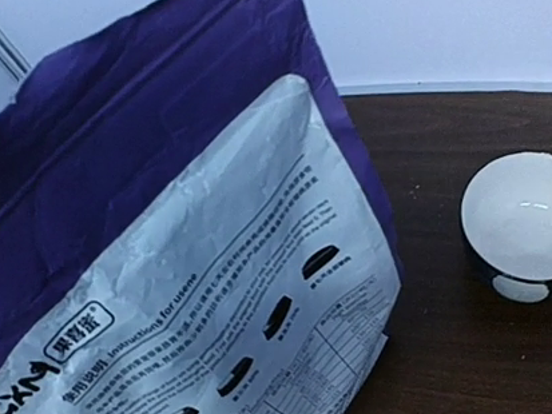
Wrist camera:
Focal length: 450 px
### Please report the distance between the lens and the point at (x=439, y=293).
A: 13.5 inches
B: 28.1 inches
A

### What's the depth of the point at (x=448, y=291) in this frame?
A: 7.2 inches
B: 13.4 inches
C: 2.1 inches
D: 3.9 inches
B

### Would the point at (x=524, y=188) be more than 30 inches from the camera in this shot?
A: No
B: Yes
A

